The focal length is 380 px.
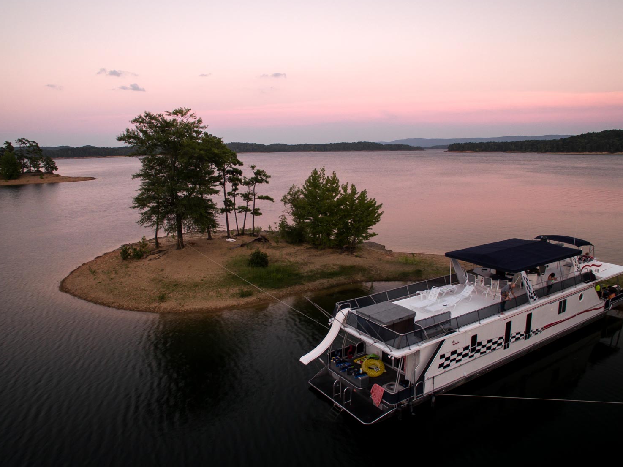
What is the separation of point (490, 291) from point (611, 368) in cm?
599

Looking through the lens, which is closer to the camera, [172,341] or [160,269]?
[172,341]

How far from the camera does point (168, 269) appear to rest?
30552 millimetres

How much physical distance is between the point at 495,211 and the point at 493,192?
886 inches

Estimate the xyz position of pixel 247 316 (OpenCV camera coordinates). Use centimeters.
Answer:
(-388, 505, 2321)

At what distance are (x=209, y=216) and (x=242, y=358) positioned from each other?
18.9 m

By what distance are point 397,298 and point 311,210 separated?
1866 cm

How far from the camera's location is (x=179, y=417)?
1443cm

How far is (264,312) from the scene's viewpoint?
934 inches

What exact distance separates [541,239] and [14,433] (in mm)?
27078

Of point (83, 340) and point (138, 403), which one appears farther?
point (83, 340)

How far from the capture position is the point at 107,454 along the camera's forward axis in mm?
12704

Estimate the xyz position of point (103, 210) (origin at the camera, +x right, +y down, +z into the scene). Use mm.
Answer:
(-37411, -4070, 68162)

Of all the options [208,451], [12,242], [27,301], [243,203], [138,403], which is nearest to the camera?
[208,451]

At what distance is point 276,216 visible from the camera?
60.3m

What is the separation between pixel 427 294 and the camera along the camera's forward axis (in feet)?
59.2

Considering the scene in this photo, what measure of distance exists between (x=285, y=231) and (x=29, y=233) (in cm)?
3567

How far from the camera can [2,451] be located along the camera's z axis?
510 inches

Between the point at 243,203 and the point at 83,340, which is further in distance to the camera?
the point at 243,203

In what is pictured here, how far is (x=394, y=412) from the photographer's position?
14.0m

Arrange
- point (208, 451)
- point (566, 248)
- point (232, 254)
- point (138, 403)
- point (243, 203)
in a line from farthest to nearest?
point (243, 203) → point (232, 254) → point (566, 248) → point (138, 403) → point (208, 451)

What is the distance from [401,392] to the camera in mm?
13611

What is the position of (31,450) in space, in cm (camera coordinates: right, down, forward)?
(-946, 731, 1297)
